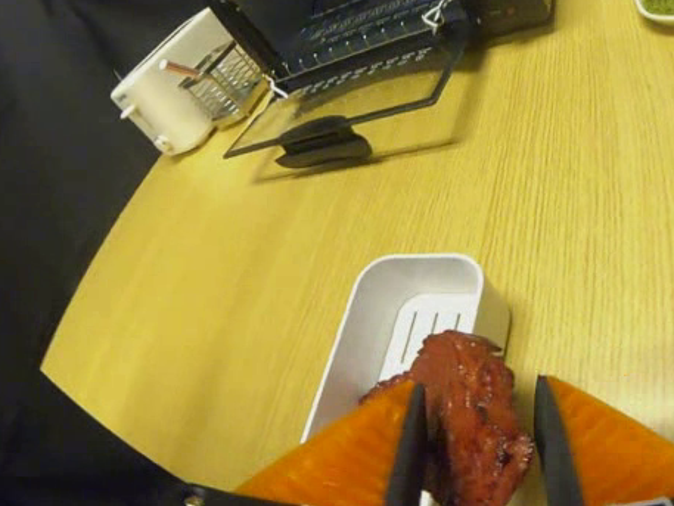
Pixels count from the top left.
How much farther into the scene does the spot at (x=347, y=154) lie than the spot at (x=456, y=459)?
The extra depth of the spot at (x=347, y=154) over the spot at (x=456, y=459) is 25.5 centimeters.
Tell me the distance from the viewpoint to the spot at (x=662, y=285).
Seen from the camera, the spot at (x=662, y=285) lies at a depth of 17.4 centimeters.
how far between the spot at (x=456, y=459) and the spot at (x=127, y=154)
The distance from the spot at (x=456, y=459) to the spot at (x=127, y=154) is 120.8 centimeters.
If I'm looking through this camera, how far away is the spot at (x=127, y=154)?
From the viewpoint of this photo, the spot at (x=127, y=154) is 112.4 centimeters away.
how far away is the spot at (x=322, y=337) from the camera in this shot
Relative to the camera, the spot at (x=322, y=337) sits at a depth of 29.1 centimeters.
